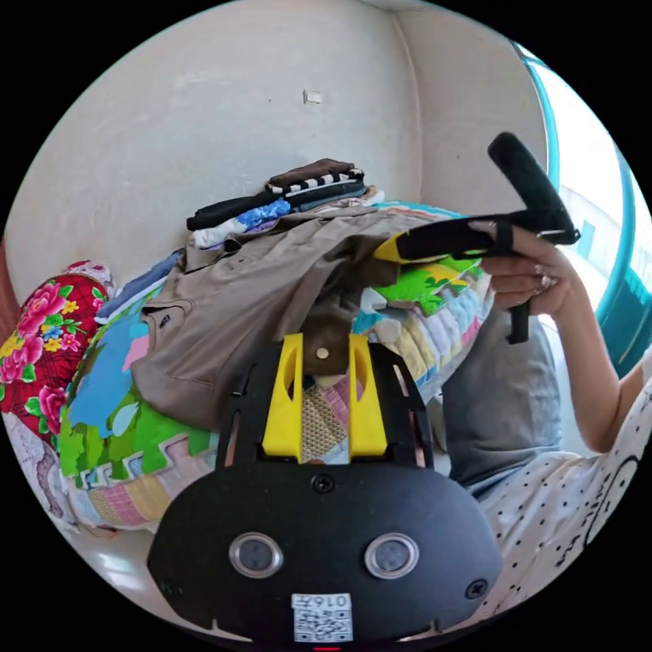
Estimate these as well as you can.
* **nearest to cam (the point at x=250, y=175|the gray-brown shirt at x=238, y=306):** gray-brown shirt at x=238, y=306
* **sensor-to-point at x=175, y=428 distance (inches):** 5.7
* **farther from viewpoint the point at x=490, y=335 vs the point at x=205, y=187:** point at x=205, y=187
* **the point at x=426, y=350 distance from viewpoint (inches):** 8.8
* **the point at x=324, y=181 distance from viewpoint (inches):** 22.7
* **depth of the point at x=208, y=435 (inches):** 5.6
